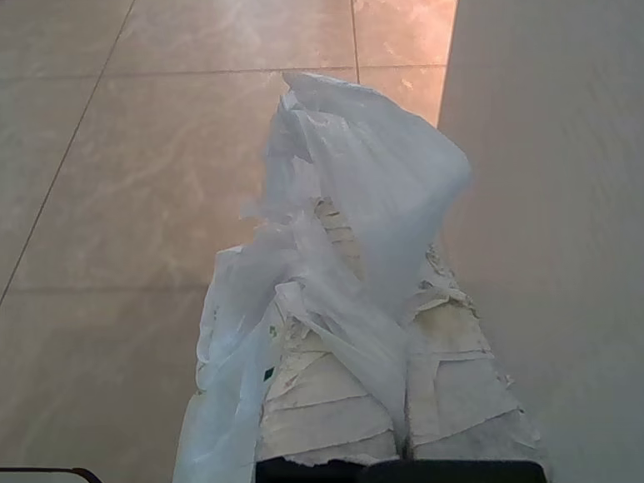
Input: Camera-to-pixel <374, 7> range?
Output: 143.5 centimetres
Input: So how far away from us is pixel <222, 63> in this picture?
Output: 128.2 centimetres
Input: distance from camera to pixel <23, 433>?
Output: 73.2 centimetres
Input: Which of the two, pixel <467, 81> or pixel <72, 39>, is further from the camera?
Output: pixel <72, 39>
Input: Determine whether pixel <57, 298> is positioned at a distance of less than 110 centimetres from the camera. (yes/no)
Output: yes
